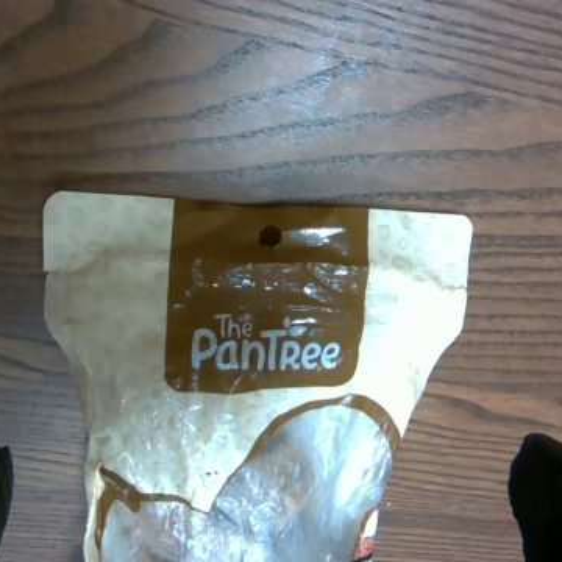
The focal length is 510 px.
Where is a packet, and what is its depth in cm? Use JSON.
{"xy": [253, 322], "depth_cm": 17.3}
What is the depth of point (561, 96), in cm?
18.8
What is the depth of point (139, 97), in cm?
17.2
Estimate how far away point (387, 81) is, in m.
0.179
